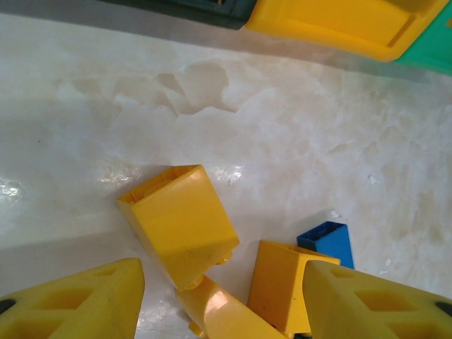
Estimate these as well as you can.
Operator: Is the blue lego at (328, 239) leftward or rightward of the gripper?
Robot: right
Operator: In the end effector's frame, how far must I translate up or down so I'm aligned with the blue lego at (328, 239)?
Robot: down: 4.0 centimetres
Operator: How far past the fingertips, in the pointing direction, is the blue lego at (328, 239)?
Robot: 6.6 centimetres
